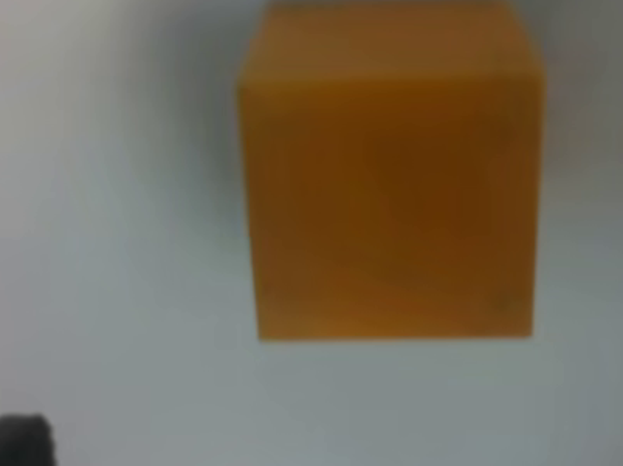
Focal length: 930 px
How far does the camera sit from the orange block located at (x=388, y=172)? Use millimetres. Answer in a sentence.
The camera sees the orange block located at (x=388, y=172) at a depth of 120 millimetres.
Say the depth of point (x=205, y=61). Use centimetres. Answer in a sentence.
The range from the camera to point (x=205, y=61) is 15.1 centimetres.
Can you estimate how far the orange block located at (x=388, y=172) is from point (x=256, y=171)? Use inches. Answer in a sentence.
Taking depth into account, point (x=256, y=171) and the orange block located at (x=388, y=172) are 0.7 inches apart.
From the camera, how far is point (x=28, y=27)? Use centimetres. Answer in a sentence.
Looking through the camera, point (x=28, y=27) is about 15.0 centimetres away.
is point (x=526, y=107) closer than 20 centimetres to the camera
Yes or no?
Yes
